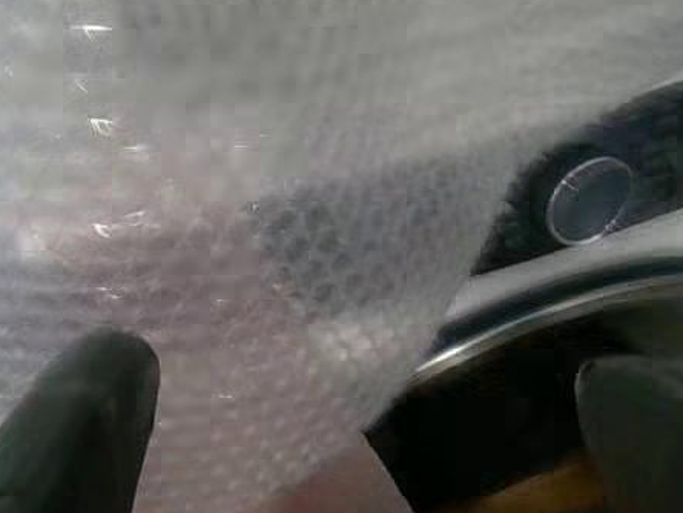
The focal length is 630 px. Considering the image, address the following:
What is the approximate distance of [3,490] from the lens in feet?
0.20

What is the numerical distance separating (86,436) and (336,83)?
111mm

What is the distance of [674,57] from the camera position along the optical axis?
0.834 feet

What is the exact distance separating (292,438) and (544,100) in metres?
0.15

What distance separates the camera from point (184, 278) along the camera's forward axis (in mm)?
140

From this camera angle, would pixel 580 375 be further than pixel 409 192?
No

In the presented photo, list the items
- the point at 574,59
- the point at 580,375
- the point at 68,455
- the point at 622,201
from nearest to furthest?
the point at 68,455 < the point at 580,375 < the point at 574,59 < the point at 622,201

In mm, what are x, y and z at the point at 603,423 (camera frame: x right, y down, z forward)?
(40, 26, 96)

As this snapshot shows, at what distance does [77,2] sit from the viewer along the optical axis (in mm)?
109

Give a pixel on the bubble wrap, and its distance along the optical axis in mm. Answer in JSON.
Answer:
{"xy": [203, 182], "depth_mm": 134}

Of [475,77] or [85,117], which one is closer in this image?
[85,117]

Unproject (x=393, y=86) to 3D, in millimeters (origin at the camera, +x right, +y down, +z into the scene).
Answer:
(14, -47, 174)

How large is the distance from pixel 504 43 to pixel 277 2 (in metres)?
0.10

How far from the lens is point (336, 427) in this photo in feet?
0.64

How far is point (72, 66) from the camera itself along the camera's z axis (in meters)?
0.11

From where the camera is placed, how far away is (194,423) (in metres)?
0.16

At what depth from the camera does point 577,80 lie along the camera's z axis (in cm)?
23.7

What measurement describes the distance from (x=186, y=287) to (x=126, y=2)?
0.200 ft
